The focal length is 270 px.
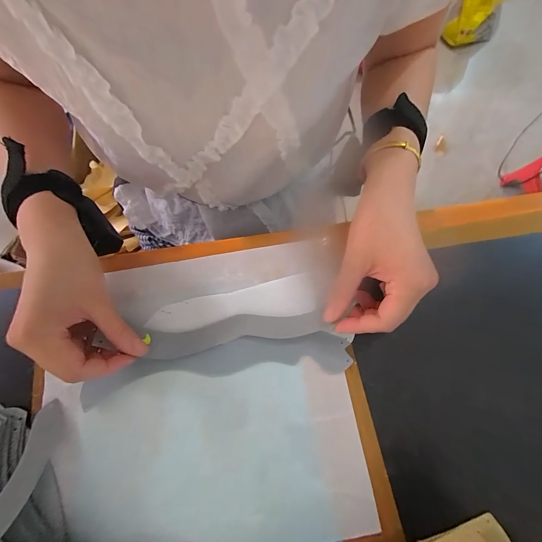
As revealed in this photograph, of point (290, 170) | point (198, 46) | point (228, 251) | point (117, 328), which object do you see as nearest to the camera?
point (198, 46)

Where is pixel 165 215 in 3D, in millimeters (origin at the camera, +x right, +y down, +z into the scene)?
(-159, -83, 409)

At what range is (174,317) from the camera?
26.1 centimetres

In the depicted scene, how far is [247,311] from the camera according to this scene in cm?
26.2

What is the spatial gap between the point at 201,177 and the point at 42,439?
273mm

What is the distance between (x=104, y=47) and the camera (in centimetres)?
16.7

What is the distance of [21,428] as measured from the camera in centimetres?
23.5

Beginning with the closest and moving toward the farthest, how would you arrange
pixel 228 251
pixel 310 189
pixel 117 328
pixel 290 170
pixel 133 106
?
pixel 133 106
pixel 117 328
pixel 228 251
pixel 290 170
pixel 310 189

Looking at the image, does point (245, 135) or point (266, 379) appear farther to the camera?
point (266, 379)

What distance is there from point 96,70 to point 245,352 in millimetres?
238

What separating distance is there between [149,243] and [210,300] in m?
0.278

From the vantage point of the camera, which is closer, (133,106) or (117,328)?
(133,106)

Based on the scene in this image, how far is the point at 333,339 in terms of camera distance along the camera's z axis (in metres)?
0.260

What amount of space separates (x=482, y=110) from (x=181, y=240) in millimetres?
1847

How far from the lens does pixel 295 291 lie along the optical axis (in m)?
0.265

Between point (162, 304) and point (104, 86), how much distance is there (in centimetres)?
17.9

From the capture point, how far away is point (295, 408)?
244 millimetres

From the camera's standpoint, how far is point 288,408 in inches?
9.60

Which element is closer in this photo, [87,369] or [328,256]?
[87,369]

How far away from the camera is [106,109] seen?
0.198 meters

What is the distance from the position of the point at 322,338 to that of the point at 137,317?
0.587 feet

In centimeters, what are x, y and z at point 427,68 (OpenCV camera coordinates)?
(16.4, -21.2, 28.3)

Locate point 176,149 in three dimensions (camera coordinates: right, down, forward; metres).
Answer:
(-0.084, -0.107, 0.238)
